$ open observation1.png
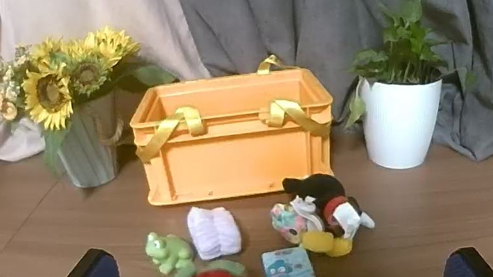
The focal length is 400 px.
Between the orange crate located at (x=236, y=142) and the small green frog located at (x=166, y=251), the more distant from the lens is the orange crate.
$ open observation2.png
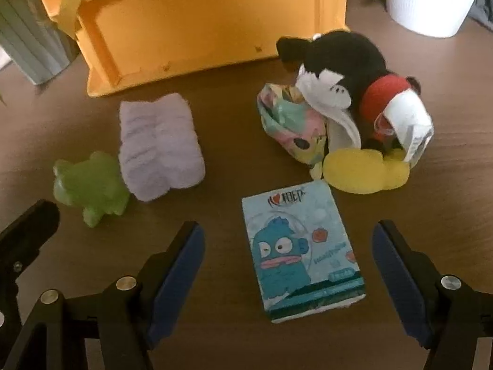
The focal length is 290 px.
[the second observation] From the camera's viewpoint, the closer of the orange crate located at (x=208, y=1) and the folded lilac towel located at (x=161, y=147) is the folded lilac towel.
